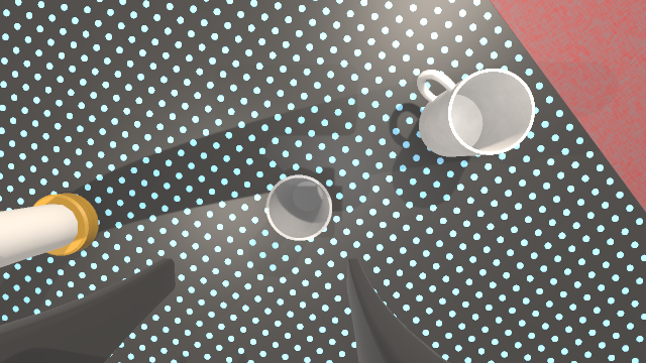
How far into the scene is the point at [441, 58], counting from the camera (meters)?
Approximately 0.383 meters.
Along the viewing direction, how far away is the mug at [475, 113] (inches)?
That's 15.1 inches.
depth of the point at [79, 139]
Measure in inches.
Roughly 16.0 inches.
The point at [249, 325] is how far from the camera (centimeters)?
It's about 41.7 centimeters away.
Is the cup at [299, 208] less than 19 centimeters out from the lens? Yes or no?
No
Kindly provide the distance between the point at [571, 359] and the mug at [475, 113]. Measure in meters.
About 0.388 meters apart.
